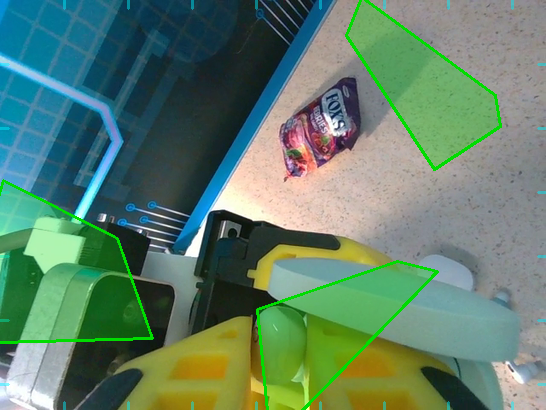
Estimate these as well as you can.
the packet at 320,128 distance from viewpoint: 0.52 m.
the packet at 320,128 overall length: 0.15 m.
